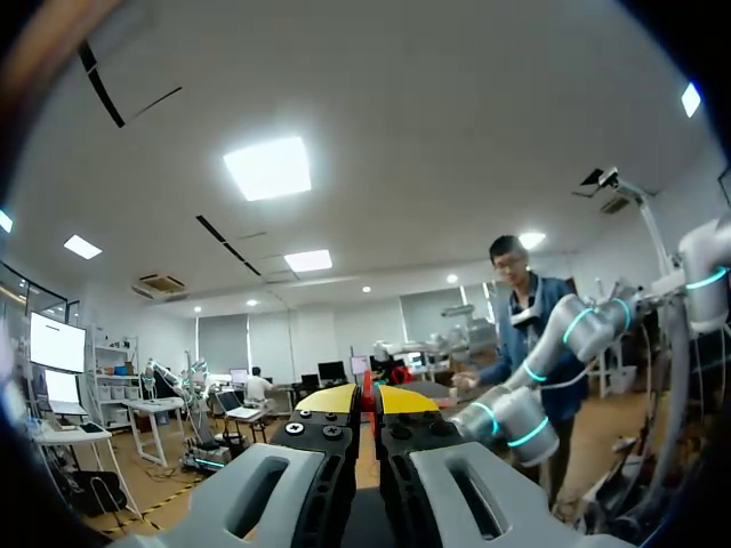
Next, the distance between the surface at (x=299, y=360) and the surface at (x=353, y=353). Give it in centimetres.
Approximately 121.0 cm
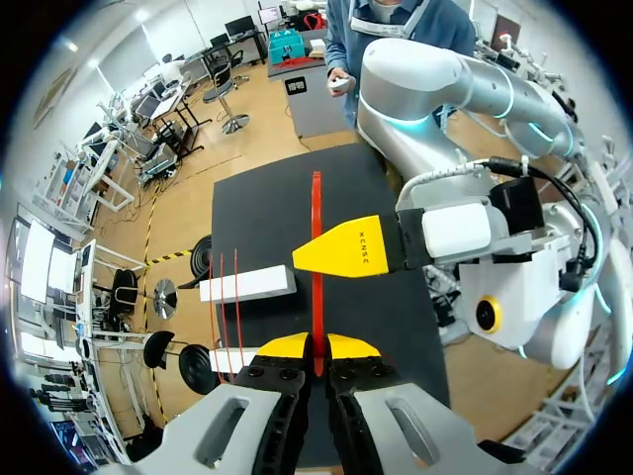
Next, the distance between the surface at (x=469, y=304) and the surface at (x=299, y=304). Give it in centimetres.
Approximately 53.5 cm
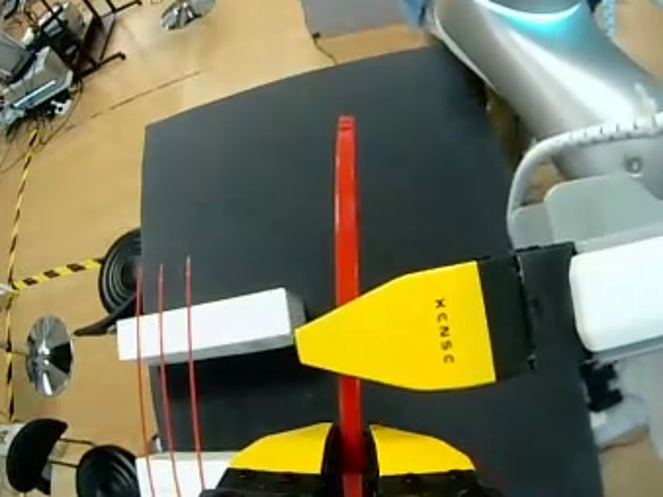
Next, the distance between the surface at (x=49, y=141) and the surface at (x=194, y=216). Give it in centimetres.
Approximately 204.7 cm
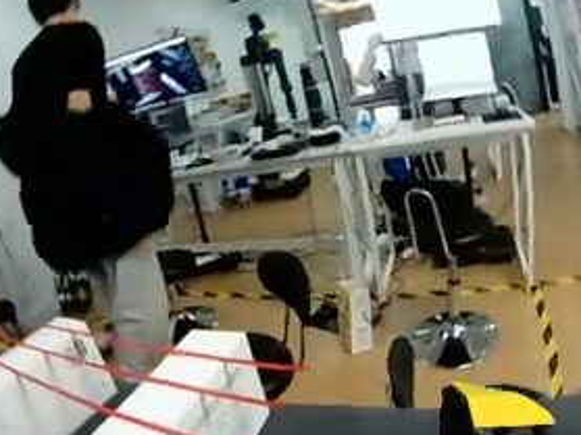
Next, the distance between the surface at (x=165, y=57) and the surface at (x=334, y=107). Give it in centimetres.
Approximately 401.8 cm
